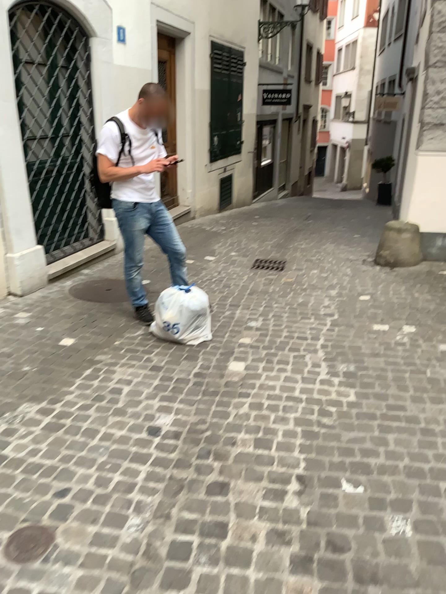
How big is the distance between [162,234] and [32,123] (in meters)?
1.77

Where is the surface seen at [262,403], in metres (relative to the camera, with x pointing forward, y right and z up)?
(2.75, 0.21, -0.60)

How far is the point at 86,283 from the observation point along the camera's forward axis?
184 inches

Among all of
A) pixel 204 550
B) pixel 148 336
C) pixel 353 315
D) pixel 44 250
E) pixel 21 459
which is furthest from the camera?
pixel 44 250

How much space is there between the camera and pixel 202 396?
2.83 m

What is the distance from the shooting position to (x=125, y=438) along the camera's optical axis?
2443mm

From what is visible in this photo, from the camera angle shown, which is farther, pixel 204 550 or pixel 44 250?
pixel 44 250

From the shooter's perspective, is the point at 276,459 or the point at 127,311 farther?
the point at 127,311

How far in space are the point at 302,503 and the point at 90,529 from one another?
84 cm

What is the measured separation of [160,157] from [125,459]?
6.72ft

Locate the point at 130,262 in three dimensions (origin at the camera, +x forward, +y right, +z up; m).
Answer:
(3.69, -0.70, 0.25)

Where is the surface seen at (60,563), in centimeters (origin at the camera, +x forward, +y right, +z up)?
(175, -57, -94)

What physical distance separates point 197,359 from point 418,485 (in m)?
1.60

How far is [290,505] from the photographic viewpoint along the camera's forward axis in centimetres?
200

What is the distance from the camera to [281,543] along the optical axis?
183 cm

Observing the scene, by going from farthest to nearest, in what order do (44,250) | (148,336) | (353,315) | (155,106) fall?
(44,250)
(353,315)
(148,336)
(155,106)

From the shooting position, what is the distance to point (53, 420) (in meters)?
2.56

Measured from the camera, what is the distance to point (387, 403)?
2715 mm

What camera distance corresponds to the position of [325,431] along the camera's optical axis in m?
2.48

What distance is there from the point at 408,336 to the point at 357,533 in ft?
6.57

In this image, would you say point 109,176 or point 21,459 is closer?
point 21,459

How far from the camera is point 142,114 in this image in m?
3.34

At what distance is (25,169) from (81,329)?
1.60 meters
